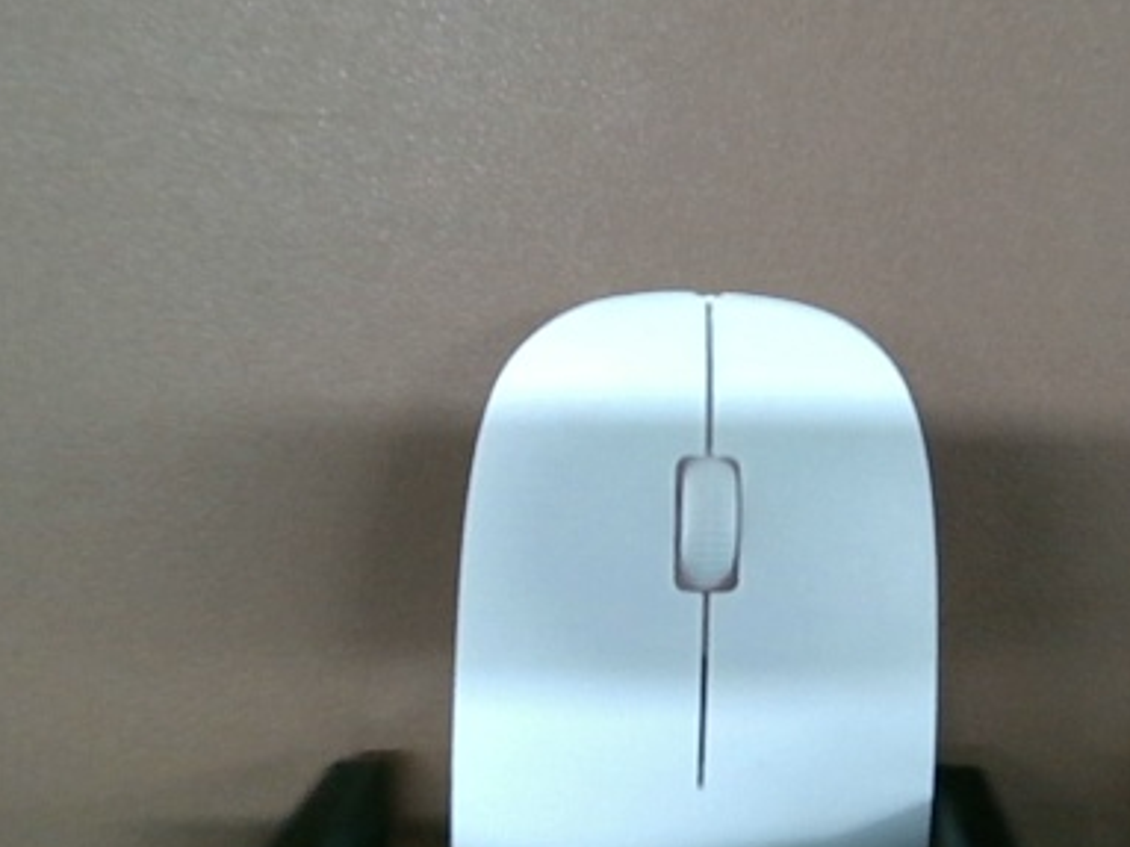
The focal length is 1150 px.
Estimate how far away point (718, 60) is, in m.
0.150
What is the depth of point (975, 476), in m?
0.158
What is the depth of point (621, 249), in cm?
15.1
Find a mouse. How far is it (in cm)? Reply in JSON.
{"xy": [697, 692], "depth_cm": 13.7}
